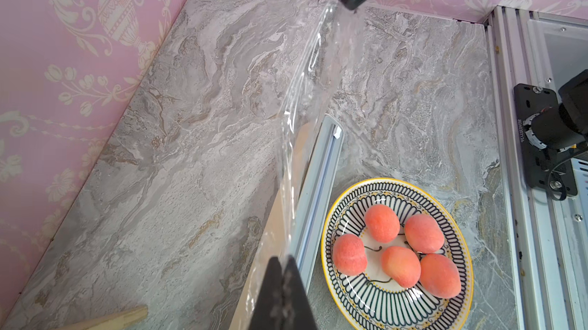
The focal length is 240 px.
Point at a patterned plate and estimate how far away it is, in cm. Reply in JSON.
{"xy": [396, 315], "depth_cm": 33.3}
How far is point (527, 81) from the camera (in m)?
0.492
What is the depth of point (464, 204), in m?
0.400
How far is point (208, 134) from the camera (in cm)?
45.7
